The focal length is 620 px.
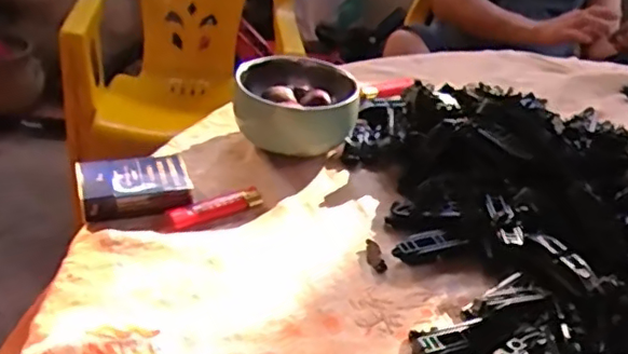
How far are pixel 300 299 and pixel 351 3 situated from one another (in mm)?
1742

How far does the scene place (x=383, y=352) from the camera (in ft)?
1.373

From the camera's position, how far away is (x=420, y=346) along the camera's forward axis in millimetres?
406

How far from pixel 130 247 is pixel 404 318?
0.697 ft

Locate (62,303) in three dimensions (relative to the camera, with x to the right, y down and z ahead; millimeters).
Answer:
(-171, 86, 418)

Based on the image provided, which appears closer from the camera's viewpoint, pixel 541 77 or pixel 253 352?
pixel 253 352

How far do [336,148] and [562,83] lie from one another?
1.279 feet

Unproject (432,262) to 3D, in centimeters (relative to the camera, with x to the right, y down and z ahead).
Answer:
(9.6, 7.0, 50.0)

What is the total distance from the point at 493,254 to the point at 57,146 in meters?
1.820

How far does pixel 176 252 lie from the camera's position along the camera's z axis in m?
0.469

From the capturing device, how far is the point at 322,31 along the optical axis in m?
2.087

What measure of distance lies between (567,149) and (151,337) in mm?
389

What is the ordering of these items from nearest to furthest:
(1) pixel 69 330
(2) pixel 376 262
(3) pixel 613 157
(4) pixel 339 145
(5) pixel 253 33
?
1. (1) pixel 69 330
2. (2) pixel 376 262
3. (3) pixel 613 157
4. (4) pixel 339 145
5. (5) pixel 253 33

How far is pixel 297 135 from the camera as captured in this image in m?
0.577

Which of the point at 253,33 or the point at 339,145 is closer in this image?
the point at 339,145

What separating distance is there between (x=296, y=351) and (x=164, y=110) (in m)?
1.409

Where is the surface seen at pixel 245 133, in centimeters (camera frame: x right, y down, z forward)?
(-7.0, -4.4, 62.5)

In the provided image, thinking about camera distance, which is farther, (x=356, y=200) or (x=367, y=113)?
(x=367, y=113)

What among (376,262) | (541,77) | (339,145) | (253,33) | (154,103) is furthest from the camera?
(253,33)

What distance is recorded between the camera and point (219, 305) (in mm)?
433

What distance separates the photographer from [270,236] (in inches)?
19.97

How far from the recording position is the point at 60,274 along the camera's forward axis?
44.3cm

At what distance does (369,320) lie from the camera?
44.0 centimetres
